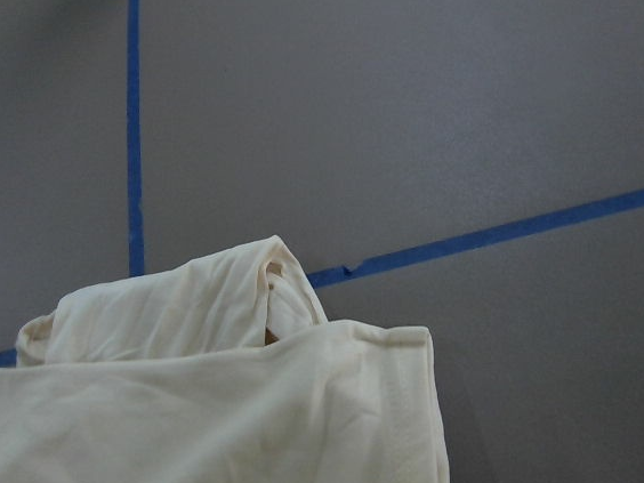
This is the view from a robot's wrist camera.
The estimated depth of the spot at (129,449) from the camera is 26.7 cm.
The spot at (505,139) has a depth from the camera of 32.1 cm.
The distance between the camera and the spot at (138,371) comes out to 28.7 cm.
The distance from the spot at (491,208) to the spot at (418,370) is 10.8 cm.
